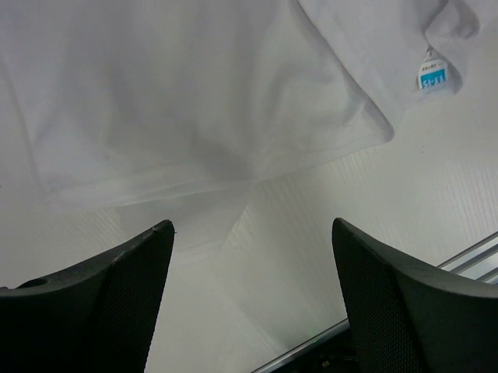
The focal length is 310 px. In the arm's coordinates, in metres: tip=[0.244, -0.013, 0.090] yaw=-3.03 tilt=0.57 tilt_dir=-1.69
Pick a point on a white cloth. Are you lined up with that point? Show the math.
White cloth: pixel (149, 100)
Where the gripper would land: (234, 176)
Offset right in the image ≈ -0.055 m
Offset up in the image ≈ 0.055 m
Image right, in the arm's axes = (cos(yaw), sin(yaw)) = (cos(-3.03), sin(-3.03)) = (-0.994, -0.111)
Image up, in the arm's axes = (-sin(yaw), cos(yaw)) = (0.111, -0.994)
Move = offset right · image right + offset up · image up = -0.055 · (-0.994, -0.111) + 0.055 · (0.111, -0.994) = (0.061, -0.049) m
New position = tip + move = (0.244, -0.013) + (0.061, -0.049) = (0.305, -0.062) m
Length of the move = √(0.061² + (-0.049)²) = 0.078 m
Lined up (within 0.02 m)? 0.078 ≥ 0.02, so no
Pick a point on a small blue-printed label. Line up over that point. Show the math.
Small blue-printed label: pixel (434, 78)
Where the gripper would land: (234, 176)
Offset right in the image ≈ 0.155 m
Offset up in the image ≈ 0.070 m
Image right, in the arm's axes = (cos(yaw), sin(yaw)) = (cos(-3.03), sin(-3.03)) = (-0.994, -0.111)
Image up, in the arm's axes = (-sin(yaw), cos(yaw)) = (0.111, -0.994)
Move = offset right · image right + offset up · image up = 0.155 · (-0.994, -0.111) + 0.070 · (0.111, -0.994) = (-0.146, -0.087) m
New position = tip + move = (0.244, -0.013) + (-0.146, -0.087) = (0.098, -0.100) m
Length of the move = √((-0.146)² + (-0.087)²) = 0.170 m
Lined up already (within 0.02 m)? 0.170 ≥ 0.02, so no
